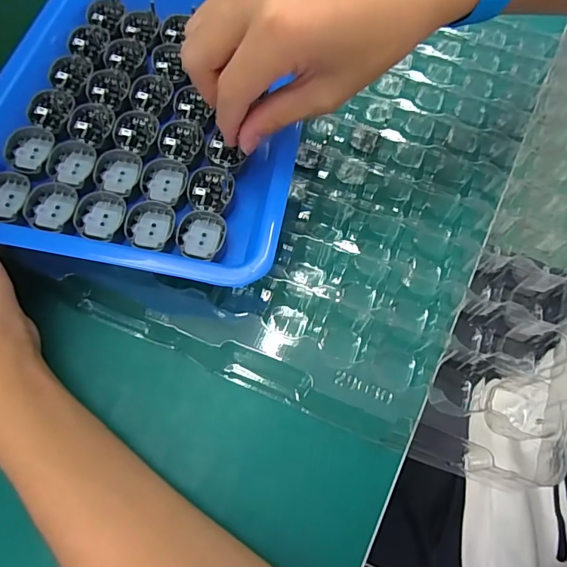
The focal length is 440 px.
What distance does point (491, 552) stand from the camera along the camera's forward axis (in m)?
0.329

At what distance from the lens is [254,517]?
21.8 centimetres

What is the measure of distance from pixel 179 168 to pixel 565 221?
1.380 ft

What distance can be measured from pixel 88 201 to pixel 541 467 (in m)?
0.369

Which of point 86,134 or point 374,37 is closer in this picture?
point 374,37

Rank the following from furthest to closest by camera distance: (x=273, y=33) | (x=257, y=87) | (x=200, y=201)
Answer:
(x=200, y=201)
(x=257, y=87)
(x=273, y=33)

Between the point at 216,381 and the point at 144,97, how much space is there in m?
0.177

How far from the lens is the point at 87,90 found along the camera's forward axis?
0.267 meters

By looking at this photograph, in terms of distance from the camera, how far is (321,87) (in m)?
0.204

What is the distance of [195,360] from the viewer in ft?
0.812

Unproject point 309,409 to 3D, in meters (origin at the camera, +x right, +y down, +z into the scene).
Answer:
(0.014, 0.067, 0.238)

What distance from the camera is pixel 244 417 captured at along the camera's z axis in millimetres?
238

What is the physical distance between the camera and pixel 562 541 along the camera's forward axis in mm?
308

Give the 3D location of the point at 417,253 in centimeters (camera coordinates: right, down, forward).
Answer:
(8.4, -1.9, 28.0)

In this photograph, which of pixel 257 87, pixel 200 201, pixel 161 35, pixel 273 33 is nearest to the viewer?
pixel 273 33

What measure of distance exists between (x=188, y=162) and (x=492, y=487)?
0.329 metres

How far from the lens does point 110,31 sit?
29.1 centimetres

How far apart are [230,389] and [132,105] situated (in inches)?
7.02

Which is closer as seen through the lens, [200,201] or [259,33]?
[259,33]

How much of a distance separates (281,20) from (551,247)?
418 millimetres

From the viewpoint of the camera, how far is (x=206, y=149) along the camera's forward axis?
0.255m

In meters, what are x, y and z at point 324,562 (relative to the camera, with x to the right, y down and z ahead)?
(0.019, 0.129, 0.209)

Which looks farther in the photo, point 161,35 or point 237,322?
point 161,35
